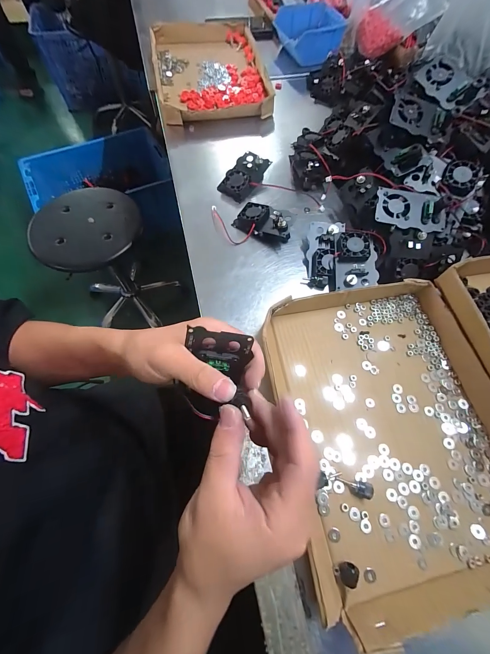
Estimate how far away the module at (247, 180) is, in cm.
45.6
